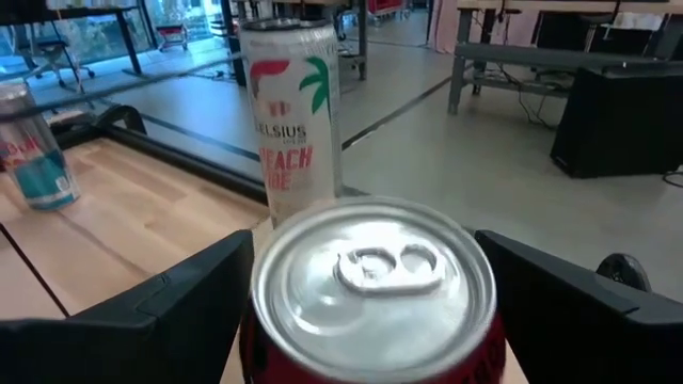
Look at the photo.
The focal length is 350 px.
[request] What's the fingertip-to-target distance if the target is the blue-tabbed can located at (32, 155) in mm? Leave out the unit.
[reply] 433
